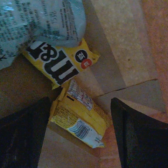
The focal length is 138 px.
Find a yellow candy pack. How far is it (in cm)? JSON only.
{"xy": [79, 117], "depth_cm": 16.0}
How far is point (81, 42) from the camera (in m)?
0.118
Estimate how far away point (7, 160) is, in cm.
7.1
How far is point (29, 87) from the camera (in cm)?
12.3
